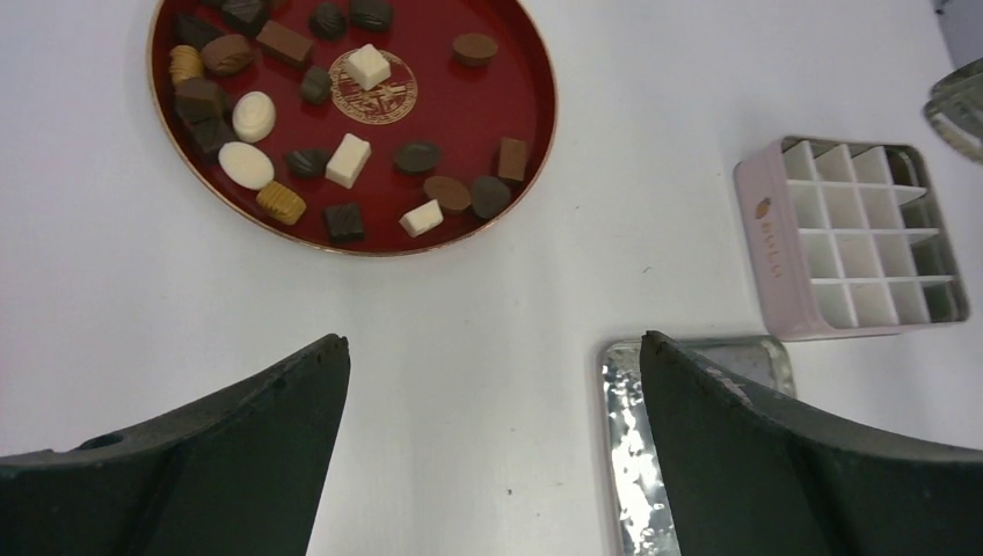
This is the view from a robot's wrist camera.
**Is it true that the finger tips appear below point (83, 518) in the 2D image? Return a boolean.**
false

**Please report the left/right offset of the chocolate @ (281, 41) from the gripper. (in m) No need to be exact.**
0.16 m left

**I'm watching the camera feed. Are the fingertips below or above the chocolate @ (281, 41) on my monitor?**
below

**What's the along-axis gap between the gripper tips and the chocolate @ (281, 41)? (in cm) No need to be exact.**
approx. 30 cm

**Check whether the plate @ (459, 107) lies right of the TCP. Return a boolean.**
false

